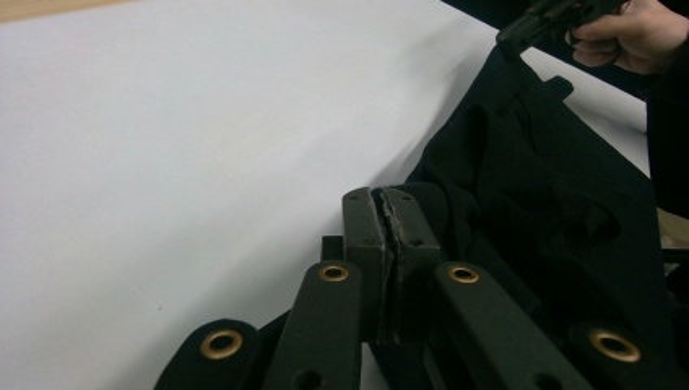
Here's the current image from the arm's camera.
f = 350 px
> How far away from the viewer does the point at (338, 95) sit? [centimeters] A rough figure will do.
31 cm.
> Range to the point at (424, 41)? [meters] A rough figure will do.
0.44 m.
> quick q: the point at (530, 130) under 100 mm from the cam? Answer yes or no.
No.
